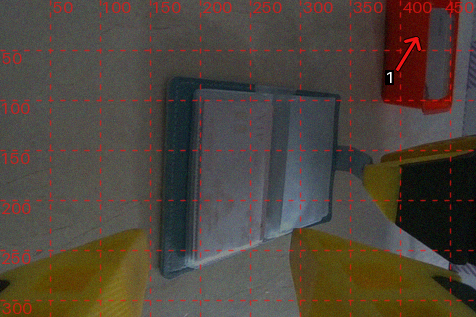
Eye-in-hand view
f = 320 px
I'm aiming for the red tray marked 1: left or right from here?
Right.
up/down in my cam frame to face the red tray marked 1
Move up in the image.
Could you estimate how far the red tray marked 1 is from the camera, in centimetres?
28.6 cm or so.
